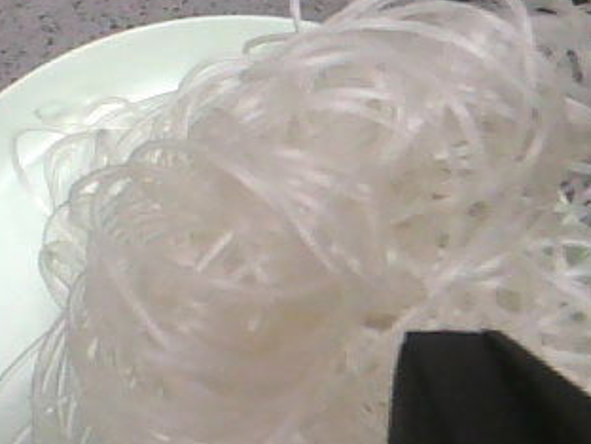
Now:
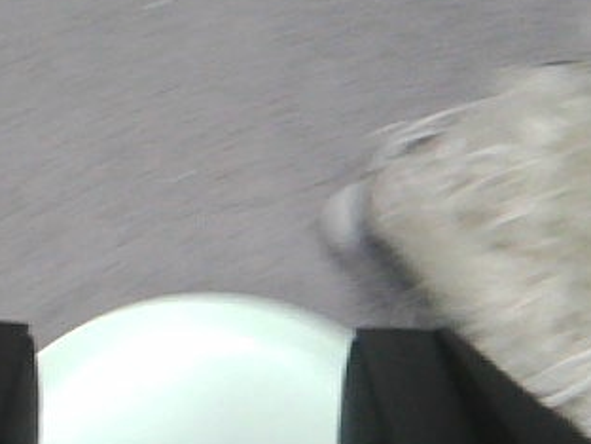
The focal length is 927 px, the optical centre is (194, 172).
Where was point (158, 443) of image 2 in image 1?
hidden
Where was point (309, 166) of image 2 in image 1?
out of view
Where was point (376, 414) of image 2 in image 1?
on the gripper
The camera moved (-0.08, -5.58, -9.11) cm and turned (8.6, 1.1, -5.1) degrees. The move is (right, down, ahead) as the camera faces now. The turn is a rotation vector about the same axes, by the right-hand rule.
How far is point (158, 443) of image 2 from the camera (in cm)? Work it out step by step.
Match in image 1: hidden, so can't triangulate
Depth ≈ 35.3 cm
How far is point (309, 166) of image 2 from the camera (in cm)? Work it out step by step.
Match in image 1: out of view, so can't triangulate
Depth ≈ 43.4 cm
